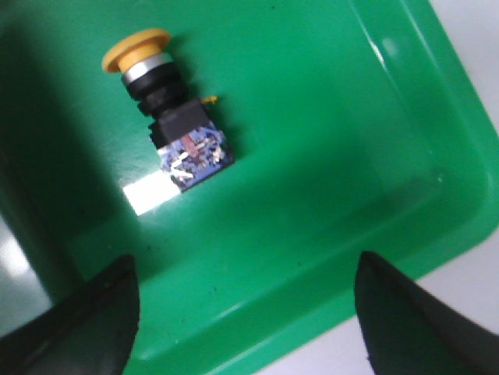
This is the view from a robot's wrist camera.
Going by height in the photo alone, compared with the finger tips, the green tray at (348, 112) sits higher.
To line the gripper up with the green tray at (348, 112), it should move 5.7 cm to the right and 2.7 cm up.
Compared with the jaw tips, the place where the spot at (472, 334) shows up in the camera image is lower.
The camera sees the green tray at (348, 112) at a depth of 23.0 cm.
